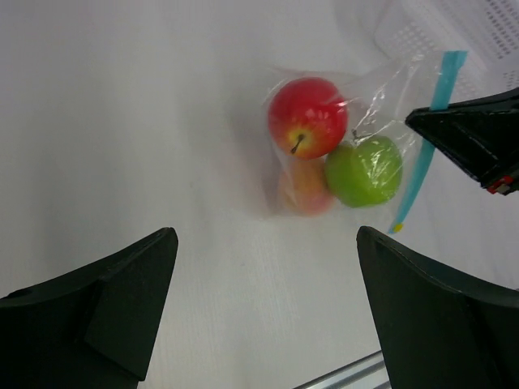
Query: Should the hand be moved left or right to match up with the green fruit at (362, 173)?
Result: right
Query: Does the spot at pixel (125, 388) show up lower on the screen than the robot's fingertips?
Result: yes
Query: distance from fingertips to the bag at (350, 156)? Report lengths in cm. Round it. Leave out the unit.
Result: 20
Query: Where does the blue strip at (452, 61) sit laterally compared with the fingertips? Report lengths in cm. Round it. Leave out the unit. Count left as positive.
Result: -15
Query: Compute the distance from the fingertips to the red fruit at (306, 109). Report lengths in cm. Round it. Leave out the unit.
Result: 18
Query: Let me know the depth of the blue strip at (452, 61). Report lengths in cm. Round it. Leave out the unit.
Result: 25
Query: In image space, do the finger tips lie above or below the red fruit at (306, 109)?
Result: below
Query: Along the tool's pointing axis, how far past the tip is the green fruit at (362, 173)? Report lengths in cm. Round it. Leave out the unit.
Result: 14
